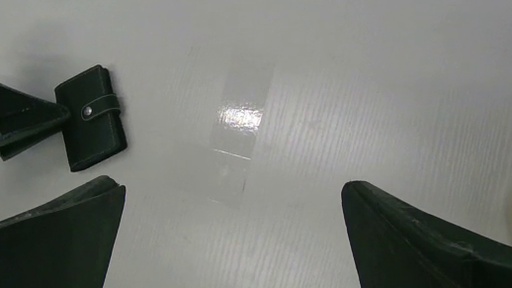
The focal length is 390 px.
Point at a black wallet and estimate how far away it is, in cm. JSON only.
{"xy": [94, 134], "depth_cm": 41.4}
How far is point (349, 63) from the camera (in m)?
0.349
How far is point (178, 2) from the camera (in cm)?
41.9
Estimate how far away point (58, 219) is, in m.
0.096
